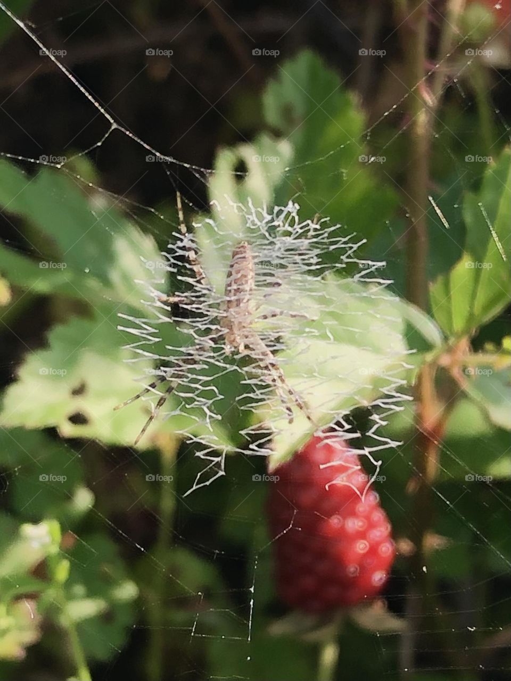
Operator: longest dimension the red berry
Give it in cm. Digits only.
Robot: 1.9
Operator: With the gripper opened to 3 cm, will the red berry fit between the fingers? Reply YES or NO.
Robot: YES
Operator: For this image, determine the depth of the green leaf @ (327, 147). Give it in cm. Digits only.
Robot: 12.1
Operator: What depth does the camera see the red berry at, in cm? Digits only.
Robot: 12.0
